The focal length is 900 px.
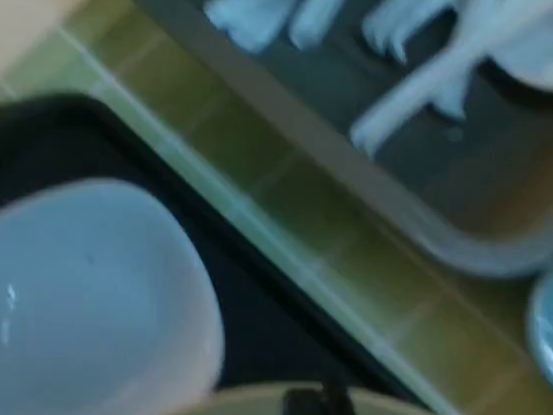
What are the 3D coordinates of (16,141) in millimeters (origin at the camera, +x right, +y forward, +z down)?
(-123, 422, -31)

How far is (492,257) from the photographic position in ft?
1.060

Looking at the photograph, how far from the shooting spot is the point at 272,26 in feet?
1.391

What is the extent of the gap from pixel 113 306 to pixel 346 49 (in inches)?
6.32

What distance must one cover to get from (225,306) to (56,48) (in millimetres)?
156

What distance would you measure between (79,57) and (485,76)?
0.194 metres

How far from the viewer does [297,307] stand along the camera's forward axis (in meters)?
0.394

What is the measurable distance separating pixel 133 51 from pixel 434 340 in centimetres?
19.9

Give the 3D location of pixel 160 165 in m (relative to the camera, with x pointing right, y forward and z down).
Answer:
(-0.054, 0.417, -0.019)

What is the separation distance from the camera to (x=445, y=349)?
39.3cm

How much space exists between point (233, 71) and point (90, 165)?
9.3 cm

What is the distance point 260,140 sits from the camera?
42.5cm

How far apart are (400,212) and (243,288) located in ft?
0.324

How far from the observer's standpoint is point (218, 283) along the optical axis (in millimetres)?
401

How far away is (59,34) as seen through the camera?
0.444m

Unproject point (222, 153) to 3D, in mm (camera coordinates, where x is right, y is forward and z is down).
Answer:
(-26, 425, -25)

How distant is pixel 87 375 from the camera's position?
39.4 centimetres

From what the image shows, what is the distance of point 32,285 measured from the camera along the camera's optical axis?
40.0 centimetres
